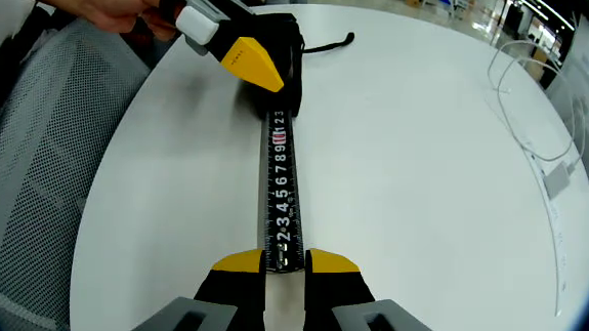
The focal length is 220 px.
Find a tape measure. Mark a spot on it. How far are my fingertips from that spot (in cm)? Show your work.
Where the fingertips would meet: pixel (293, 240), depth ≈ 12.5 cm
Tape measure: pixel (285, 247), depth ≈ 11.4 cm
Ahead = object depth - fingertip depth = 11.4 - 12.5 = -1.1 cm
Right of the fingertips ≈ -0.5 cm
Down from the fingertips ≈ -0.1 cm
Distance = √(ahead² + right² + down²) = √((-1.1)² + (-0.5)² + (-0.1)²) = 1.2 cm
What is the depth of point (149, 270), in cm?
12.0
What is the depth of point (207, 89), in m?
0.252
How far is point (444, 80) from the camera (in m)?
0.264
